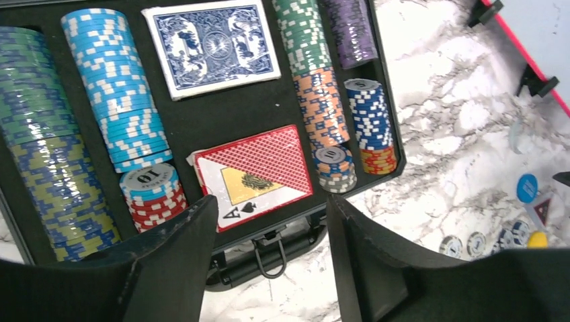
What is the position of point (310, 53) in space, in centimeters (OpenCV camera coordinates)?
(1.9, -9.3, 24.4)

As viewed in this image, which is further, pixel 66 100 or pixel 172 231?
pixel 66 100

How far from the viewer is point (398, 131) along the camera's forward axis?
1.004 feet

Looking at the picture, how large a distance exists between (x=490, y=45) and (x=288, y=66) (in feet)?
1.207

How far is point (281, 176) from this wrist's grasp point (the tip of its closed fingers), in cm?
10.0

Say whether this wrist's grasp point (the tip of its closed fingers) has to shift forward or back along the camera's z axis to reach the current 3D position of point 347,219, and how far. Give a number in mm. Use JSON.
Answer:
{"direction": "back", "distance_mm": 42}

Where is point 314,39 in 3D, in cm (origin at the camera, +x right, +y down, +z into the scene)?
(2.2, -10.4, 24.3)

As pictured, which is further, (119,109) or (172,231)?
(119,109)

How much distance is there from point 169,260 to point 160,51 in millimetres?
174

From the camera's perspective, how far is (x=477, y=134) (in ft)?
1.429

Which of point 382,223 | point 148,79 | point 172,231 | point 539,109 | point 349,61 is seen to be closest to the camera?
point 172,231

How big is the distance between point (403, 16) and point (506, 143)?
10.79 inches

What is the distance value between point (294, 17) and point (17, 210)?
24.2 cm

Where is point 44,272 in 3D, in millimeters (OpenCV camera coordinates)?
(-36, 16, 42)

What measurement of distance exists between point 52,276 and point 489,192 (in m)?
0.544

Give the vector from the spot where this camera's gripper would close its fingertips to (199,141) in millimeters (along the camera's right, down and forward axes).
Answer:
(-62, -37, 79)

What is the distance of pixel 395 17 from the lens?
0.362 m

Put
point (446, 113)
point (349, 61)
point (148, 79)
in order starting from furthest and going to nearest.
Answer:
point (446, 113), point (349, 61), point (148, 79)

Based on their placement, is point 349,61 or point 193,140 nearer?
point 193,140

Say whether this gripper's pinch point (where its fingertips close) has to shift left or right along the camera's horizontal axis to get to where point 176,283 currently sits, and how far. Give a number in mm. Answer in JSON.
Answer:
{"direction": "left", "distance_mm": 28}

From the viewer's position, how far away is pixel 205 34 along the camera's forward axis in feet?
0.721

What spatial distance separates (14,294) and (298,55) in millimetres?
237

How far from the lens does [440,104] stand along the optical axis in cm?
40.1

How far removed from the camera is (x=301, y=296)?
13.10 inches

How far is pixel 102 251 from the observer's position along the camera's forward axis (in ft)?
0.257

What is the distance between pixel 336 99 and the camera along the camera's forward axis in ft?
0.838

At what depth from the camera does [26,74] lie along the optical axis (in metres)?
0.174
